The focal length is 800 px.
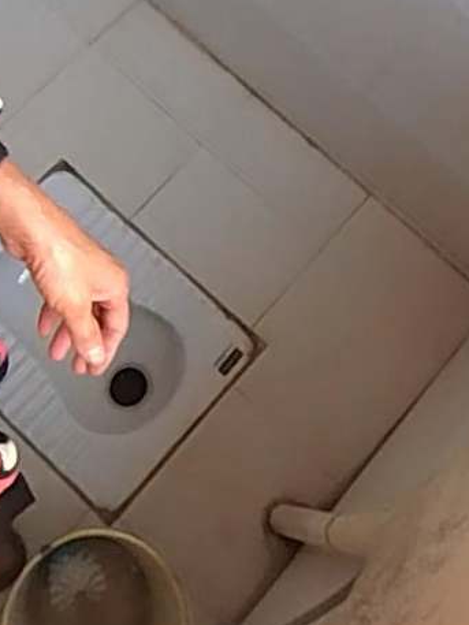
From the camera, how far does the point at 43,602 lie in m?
1.487

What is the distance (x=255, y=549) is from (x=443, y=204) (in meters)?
0.720

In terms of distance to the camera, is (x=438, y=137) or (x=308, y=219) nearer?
(x=438, y=137)

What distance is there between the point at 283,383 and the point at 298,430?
9.3cm

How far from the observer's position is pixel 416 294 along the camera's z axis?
167.1cm

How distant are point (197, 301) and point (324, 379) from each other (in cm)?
28.7

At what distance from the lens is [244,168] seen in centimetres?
167.1

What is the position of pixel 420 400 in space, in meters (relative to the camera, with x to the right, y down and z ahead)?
(0.345, 0.159, 1.599)

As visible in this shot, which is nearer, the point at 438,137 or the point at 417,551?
the point at 417,551

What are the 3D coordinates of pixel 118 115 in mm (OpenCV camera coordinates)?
(-242, -412, 1636)

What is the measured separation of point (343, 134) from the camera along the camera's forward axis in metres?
1.606

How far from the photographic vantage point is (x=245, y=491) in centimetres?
153.1

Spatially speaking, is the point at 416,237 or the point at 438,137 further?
the point at 416,237

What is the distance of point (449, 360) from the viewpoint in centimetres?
165.0

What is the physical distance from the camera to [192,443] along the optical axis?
1.549 metres

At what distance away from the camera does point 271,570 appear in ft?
4.862

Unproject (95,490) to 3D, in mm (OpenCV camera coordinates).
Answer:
(-258, 323, 1511)

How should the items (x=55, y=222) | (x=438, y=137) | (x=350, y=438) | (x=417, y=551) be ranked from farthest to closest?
(x=350, y=438) > (x=438, y=137) > (x=417, y=551) > (x=55, y=222)

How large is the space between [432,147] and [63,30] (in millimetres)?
793

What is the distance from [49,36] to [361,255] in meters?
0.801

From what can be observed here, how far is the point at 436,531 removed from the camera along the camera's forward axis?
779 millimetres

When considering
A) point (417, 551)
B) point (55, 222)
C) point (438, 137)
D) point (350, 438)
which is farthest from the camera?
point (350, 438)

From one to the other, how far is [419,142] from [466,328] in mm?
408
